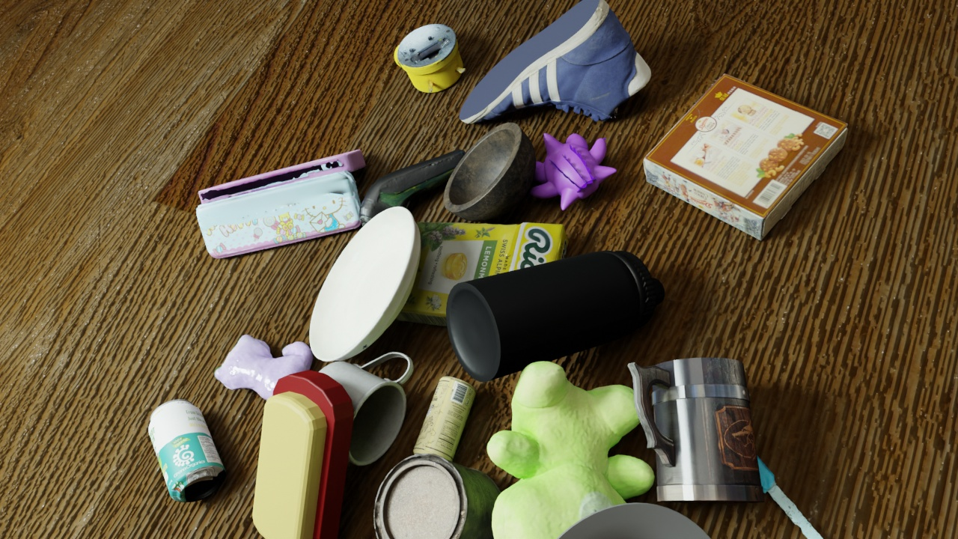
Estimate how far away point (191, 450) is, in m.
0.686
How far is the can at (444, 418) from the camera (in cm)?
65.8
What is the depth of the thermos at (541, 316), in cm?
62.4
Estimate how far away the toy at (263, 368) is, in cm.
75.4
